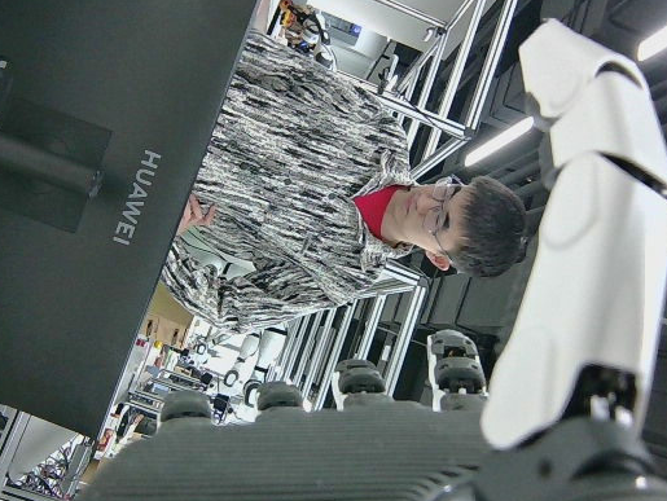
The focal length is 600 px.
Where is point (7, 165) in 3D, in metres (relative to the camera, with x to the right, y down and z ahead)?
(-0.321, -0.084, 0.580)

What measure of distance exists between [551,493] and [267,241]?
4.467 feet

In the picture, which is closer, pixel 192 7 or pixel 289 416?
pixel 289 416

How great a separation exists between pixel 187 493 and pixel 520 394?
58 mm

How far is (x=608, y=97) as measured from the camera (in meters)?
0.123

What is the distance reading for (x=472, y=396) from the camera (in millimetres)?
209

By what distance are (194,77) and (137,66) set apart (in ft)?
0.211

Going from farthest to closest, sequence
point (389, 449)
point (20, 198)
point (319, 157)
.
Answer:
1. point (319, 157)
2. point (20, 198)
3. point (389, 449)

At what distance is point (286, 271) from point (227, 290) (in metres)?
0.160

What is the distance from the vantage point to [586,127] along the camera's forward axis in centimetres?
12.1

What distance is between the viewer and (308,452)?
0.363ft

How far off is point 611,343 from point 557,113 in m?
0.057

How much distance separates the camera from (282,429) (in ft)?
0.385

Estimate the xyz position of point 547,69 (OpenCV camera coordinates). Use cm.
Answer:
(4.9, -4.2, 13.9)

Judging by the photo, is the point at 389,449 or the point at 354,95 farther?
the point at 354,95

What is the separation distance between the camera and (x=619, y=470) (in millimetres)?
89

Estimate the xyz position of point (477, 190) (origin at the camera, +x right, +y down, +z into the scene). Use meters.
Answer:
(0.289, -0.120, 1.219)

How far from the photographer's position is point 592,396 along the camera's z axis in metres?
0.096

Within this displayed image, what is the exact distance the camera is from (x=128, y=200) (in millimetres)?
649

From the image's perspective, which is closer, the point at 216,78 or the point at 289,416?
the point at 289,416

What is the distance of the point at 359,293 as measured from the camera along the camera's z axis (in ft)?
5.012

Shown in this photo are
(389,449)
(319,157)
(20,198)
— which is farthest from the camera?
(319,157)
